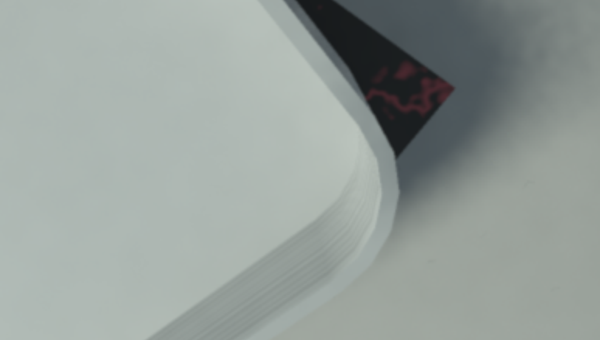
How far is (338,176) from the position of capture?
197mm

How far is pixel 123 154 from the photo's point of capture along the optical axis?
0.188 meters

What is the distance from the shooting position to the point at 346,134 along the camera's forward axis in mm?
192

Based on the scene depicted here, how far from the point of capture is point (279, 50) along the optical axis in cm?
17.9

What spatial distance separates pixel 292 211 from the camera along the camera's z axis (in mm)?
201

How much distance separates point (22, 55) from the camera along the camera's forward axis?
17.3 cm

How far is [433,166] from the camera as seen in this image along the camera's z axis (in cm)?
20.3

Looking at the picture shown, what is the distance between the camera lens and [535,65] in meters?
0.192
